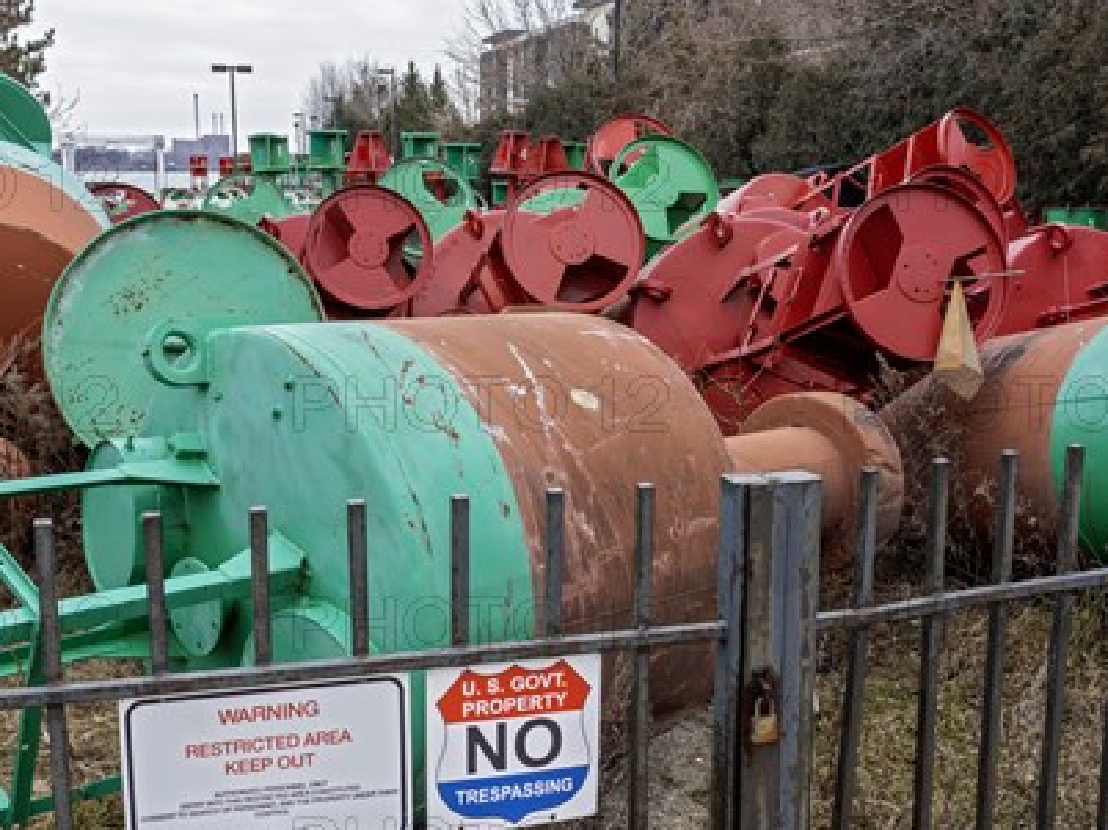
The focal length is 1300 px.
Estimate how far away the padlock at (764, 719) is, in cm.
175.5
